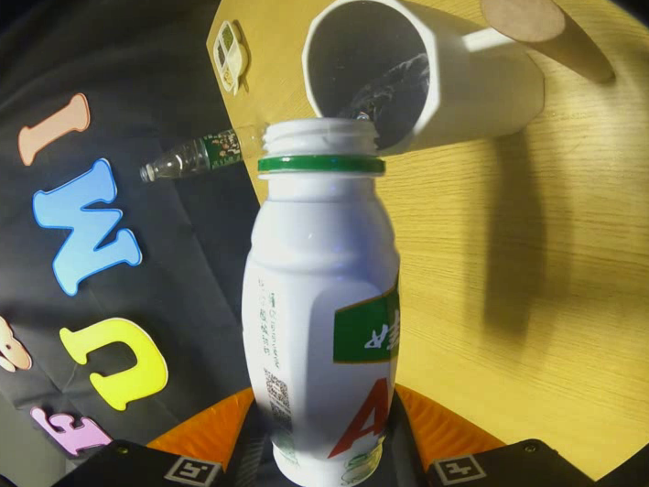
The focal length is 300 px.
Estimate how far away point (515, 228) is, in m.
0.204
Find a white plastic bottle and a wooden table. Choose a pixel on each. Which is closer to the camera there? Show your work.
White plastic bottle: at (319, 297), depth: about 8.2 cm
Wooden table: at (589, 280), depth: about 16.4 cm
Depths: 8.2 < 16.4
Closer to the camera: white plastic bottle
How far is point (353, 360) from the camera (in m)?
0.090
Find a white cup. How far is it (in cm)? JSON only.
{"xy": [438, 77], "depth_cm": 8.0}
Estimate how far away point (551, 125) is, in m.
0.134
